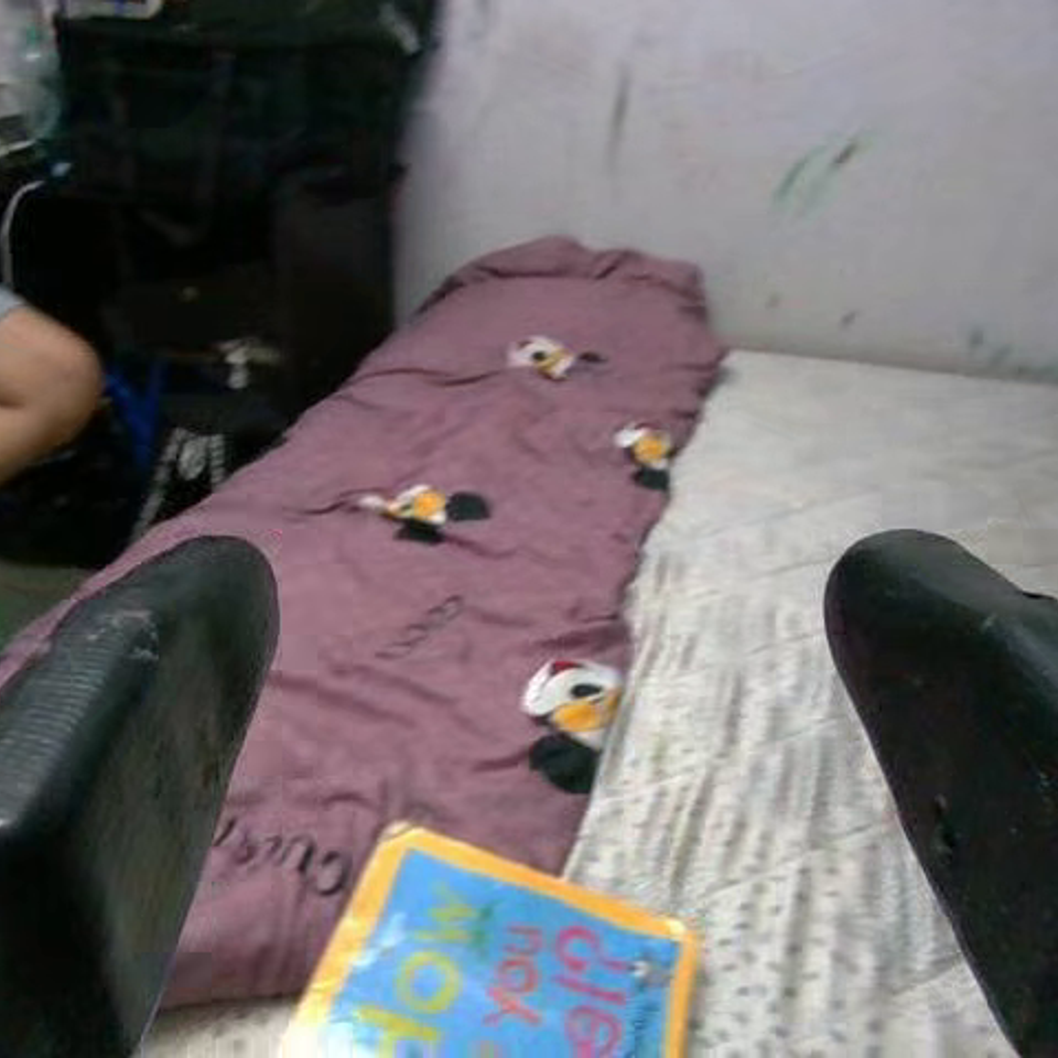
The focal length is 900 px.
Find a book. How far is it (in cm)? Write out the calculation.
Pixel: (508, 984)
Edges: (329, 942), (697, 942)
Size in pixels = 697 - 329 = 368 px
Real size: about 19.6 cm
Depth = focal length * real size / size in pixels = 900 * 19.6 / 368 = 47.9 cm
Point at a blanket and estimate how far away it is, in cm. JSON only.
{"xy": [452, 505], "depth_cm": 92.7}
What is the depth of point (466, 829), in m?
0.556
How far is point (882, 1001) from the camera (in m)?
0.478
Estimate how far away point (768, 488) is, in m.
1.007
